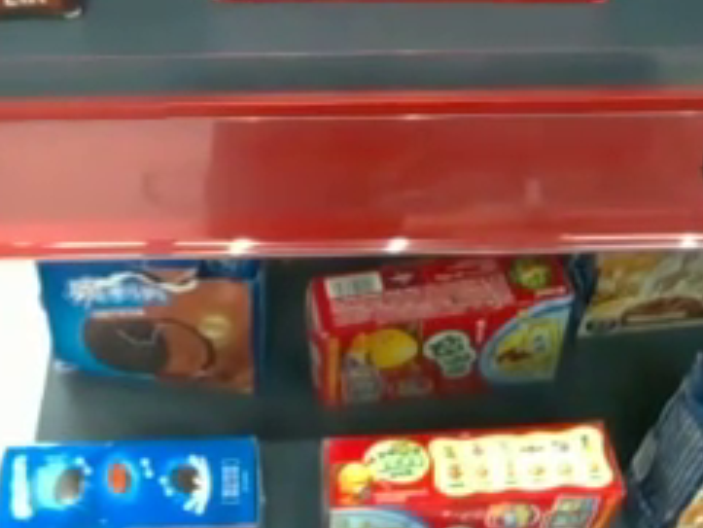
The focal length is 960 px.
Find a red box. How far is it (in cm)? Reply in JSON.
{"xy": [450, 325], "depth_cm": 52.2}
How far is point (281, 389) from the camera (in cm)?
56.5
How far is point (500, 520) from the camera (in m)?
0.460
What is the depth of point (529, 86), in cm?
21.0
